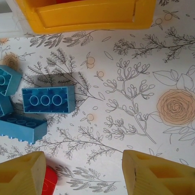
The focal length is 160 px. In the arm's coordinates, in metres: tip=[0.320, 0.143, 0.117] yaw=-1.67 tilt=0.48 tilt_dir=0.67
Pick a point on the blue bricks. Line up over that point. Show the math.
Blue bricks: at (48, 99)
Going straight down, the gripper lands at: (112, 118)
Gap right in the picture ~ -0.076 m
Gap up in the picture ~ 0.023 m
Picture right, in the arm's axes = (cos(yaw), sin(yaw)) = (cos(-1.67), sin(-1.67)) = (-0.099, -0.995)
Picture up, in the arm's axes = (-sin(yaw), cos(yaw)) = (0.995, -0.099)
Move = gap right * picture right + gap up * picture up = -0.076 * (-0.099, -0.995) + 0.023 * (0.995, -0.099) = (0.030, 0.073) m
Goal = tip + move = (0.320, 0.143) + (0.030, 0.073) = (0.350, 0.216) m
Length of the move = sqrt(0.030**2 + 0.073**2) = 0.079 m
Lined up already (within 0.02 m)? 0.079 >= 0.02, so no
